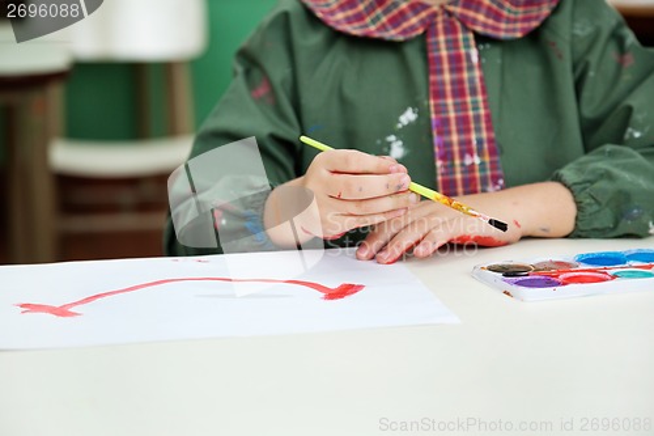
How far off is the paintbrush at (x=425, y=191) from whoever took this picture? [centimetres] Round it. about 87 centimetres
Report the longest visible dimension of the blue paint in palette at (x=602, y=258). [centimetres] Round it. about 3 centimetres
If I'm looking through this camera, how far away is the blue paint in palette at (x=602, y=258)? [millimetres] about 891 millimetres
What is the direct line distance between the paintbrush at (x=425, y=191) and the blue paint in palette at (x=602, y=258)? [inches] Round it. about 5 inches
